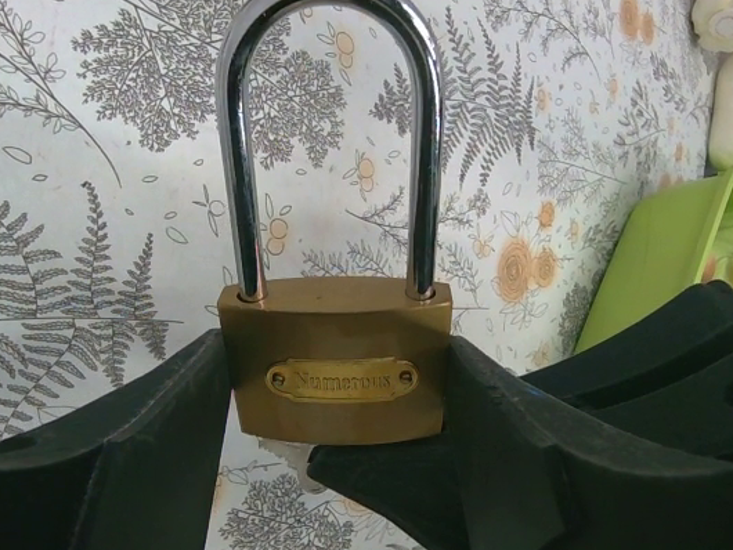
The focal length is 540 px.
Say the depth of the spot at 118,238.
19.3 cm or so.
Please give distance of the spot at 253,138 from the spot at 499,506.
Just about 17.9 cm.
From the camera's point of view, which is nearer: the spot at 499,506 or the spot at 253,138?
Should be the spot at 499,506.
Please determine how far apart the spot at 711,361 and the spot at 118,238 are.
Approximately 18.9 cm.
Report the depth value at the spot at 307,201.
Maybe 25.1 cm.
